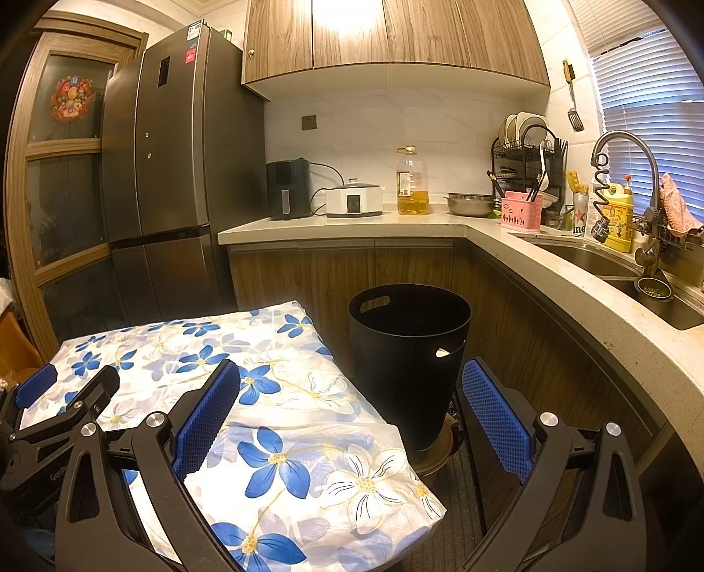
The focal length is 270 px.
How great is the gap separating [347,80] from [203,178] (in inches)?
34.34

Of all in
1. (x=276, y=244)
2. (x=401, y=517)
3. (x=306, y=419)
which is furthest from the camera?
(x=276, y=244)

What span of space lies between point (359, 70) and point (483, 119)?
2.472 ft

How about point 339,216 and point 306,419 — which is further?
point 339,216

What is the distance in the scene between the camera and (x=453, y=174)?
1.35 m

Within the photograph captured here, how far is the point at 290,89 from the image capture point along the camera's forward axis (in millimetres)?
1161

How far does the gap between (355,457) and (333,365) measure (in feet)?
0.69

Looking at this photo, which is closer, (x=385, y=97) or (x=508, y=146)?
(x=508, y=146)

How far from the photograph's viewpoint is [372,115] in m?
1.29

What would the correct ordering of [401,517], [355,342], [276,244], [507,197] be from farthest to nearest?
[276,244]
[507,197]
[355,342]
[401,517]

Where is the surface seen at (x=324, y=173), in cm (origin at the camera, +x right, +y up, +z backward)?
(-14.7, 64.1, -142.2)

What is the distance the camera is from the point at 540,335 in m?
0.43

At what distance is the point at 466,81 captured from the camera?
3.285 feet

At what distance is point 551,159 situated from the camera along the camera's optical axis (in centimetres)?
87.7

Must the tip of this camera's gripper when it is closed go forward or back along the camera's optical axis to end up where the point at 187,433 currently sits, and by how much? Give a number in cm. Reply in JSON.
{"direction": "back", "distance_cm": 7.0}

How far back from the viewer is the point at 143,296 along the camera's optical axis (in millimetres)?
1059

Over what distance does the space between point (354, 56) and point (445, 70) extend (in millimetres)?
425

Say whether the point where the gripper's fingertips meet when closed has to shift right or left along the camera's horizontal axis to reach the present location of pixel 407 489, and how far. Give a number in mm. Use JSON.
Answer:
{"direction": "right", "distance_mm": 59}

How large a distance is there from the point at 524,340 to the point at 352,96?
4.784ft

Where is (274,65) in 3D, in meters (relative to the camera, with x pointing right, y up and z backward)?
(-0.360, 1.056, -0.930)

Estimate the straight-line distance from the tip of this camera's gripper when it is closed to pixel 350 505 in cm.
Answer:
20.1

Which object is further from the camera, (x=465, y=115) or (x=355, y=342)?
(x=465, y=115)

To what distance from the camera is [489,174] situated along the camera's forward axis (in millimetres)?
860

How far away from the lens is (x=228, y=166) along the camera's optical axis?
1.05 meters

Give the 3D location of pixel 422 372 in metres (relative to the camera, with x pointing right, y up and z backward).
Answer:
(0.112, -0.132, -0.401)

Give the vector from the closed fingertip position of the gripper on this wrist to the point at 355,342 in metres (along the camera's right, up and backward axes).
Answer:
(0.008, -0.055, -0.324)

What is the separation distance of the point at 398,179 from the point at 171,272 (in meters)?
1.12
